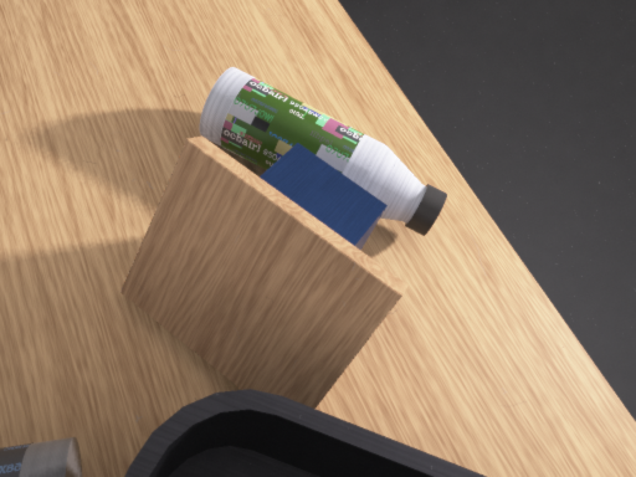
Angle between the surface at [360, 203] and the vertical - 90 degrees
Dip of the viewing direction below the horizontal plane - 55 degrees
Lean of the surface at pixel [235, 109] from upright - 48 degrees
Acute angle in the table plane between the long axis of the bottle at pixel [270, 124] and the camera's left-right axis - 25 degrees
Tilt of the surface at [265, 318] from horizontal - 60 degrees
